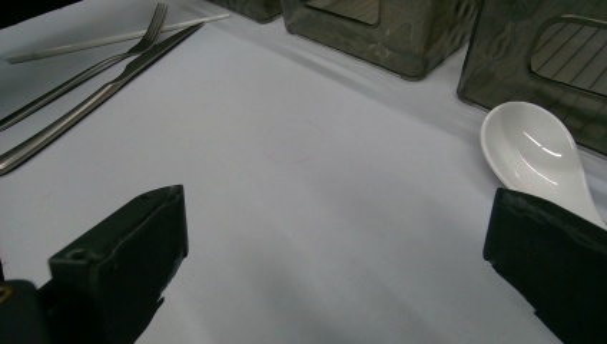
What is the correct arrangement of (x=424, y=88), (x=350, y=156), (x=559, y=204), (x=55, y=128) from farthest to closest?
(x=55, y=128)
(x=424, y=88)
(x=350, y=156)
(x=559, y=204)

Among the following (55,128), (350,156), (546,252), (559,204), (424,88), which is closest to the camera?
(546,252)

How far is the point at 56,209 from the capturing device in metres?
0.19

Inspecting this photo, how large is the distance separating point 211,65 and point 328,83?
11.6cm

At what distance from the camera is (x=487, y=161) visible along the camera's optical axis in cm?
15.2

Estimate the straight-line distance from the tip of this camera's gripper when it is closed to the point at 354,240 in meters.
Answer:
0.05

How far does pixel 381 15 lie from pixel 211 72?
0.15 m

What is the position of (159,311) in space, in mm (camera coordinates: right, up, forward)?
(-66, -64, 141)

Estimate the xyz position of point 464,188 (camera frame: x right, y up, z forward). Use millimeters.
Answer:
(83, -9, 159)

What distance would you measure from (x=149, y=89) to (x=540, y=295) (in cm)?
28.9

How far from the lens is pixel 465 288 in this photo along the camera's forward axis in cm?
12.8

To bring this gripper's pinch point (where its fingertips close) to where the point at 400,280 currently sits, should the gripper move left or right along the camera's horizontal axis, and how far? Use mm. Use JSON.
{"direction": "right", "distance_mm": 33}

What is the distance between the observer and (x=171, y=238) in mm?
72

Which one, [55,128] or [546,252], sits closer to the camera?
[546,252]

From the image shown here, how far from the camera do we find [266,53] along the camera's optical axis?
27.7 centimetres

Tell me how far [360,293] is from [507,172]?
0.305 ft

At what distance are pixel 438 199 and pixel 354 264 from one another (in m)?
0.06

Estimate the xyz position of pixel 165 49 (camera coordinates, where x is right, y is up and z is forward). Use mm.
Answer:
(-136, 121, 306)

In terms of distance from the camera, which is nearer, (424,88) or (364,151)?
(364,151)

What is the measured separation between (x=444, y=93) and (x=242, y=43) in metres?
0.19

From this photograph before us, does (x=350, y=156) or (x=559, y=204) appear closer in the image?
(x=559, y=204)

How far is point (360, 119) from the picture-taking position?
0.668ft

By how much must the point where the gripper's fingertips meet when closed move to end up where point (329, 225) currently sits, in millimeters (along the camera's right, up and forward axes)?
(5, -21, 45)

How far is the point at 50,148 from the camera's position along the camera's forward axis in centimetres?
23.4

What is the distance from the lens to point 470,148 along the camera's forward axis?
0.17 metres

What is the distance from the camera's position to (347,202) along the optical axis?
0.16 metres

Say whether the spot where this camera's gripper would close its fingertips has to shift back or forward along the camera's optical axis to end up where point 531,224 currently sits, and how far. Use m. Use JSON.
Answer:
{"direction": "back", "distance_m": 0.041}
